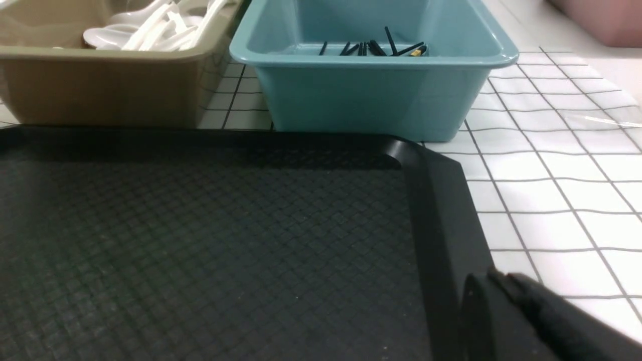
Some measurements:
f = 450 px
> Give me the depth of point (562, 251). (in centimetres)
About 32.0 cm from the camera.
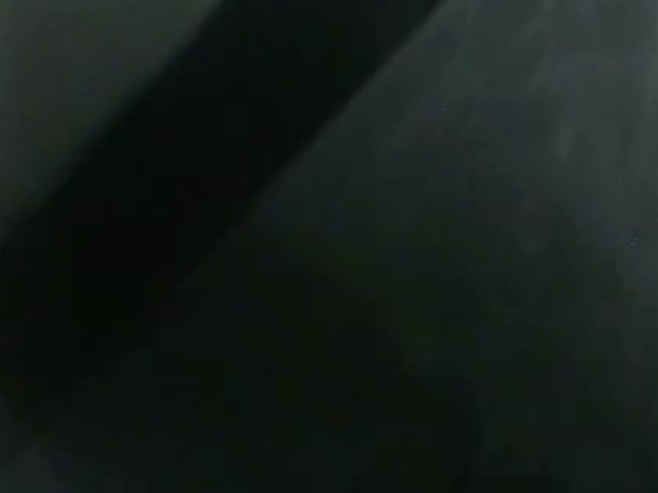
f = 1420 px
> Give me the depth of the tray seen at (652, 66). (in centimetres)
About 15.6 cm from the camera.
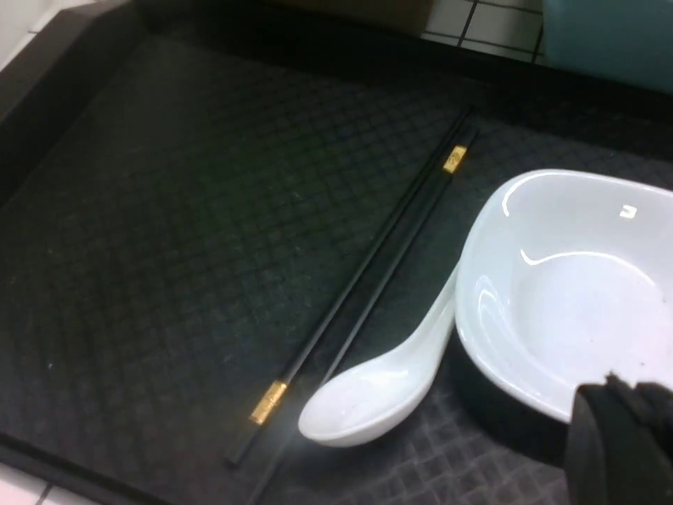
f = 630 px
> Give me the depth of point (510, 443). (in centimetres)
About 26.8 cm from the camera.
